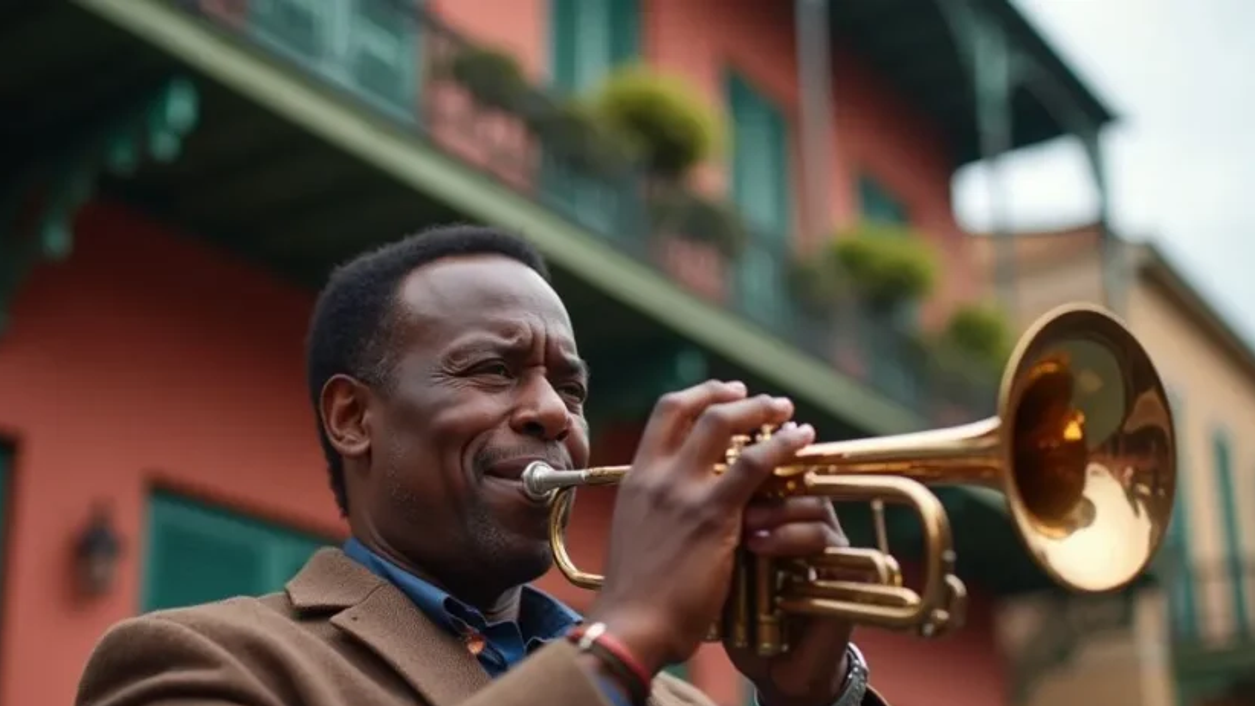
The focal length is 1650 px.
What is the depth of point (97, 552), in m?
6.672
